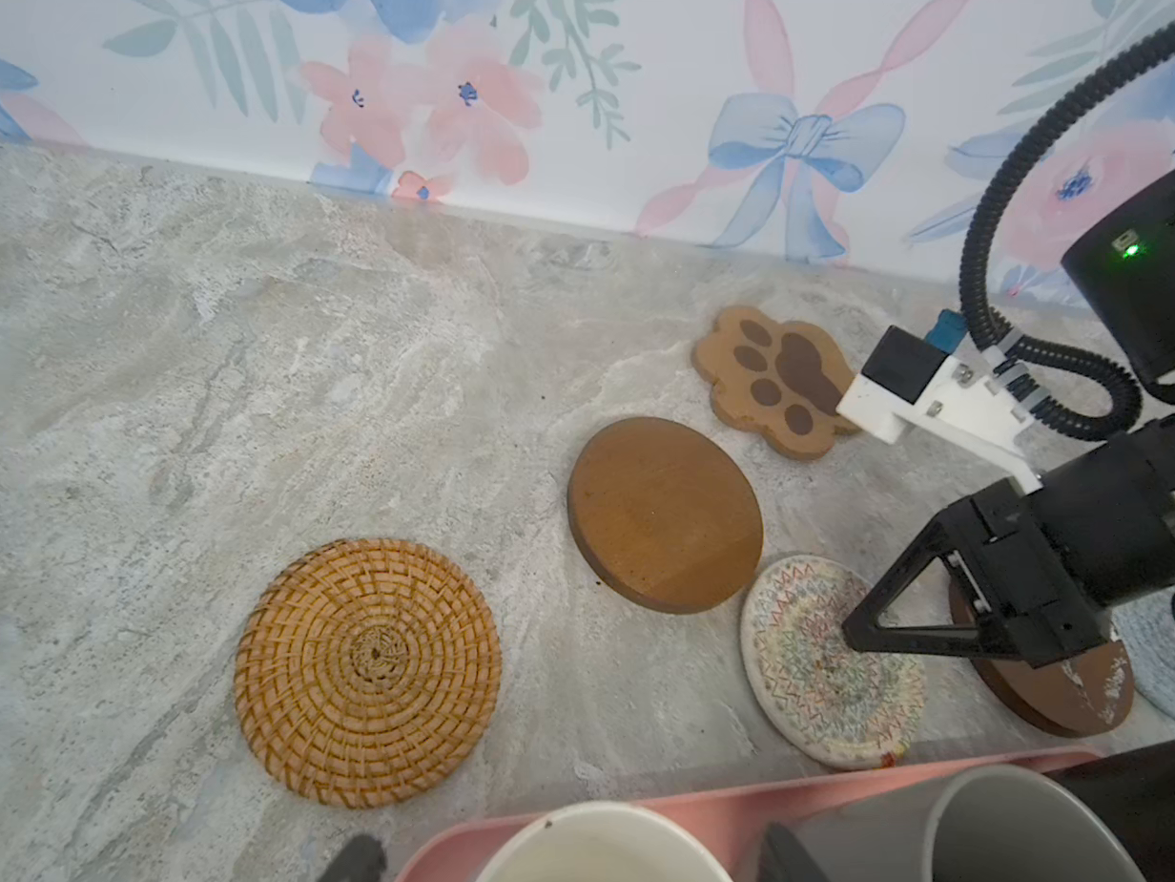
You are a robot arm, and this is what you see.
* **the rattan coaster at (368, 648) grasp width:** 105 millimetres
* **nearest to cam (the brown round coaster at (667, 525)|the rattan coaster at (368, 648)):** The rattan coaster
